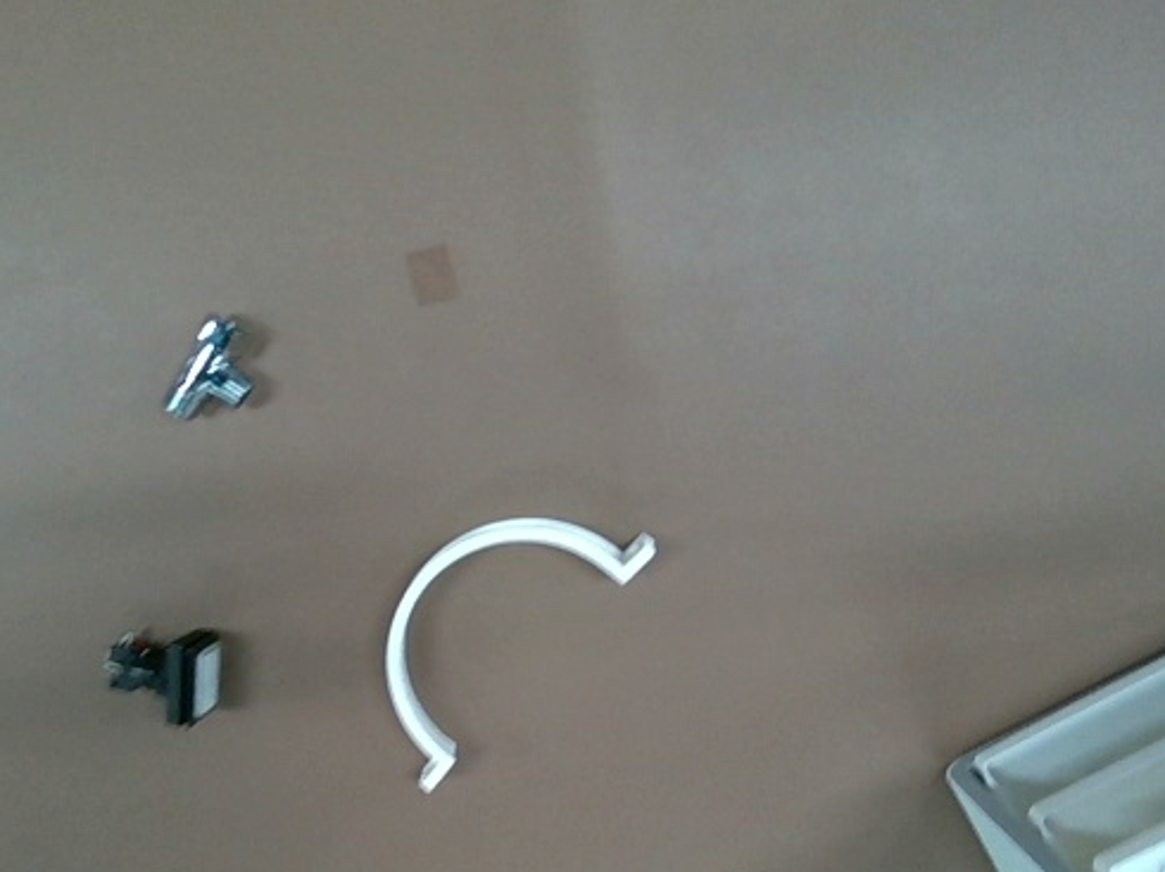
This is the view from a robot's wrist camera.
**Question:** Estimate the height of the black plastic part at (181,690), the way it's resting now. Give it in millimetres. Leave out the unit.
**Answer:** 31

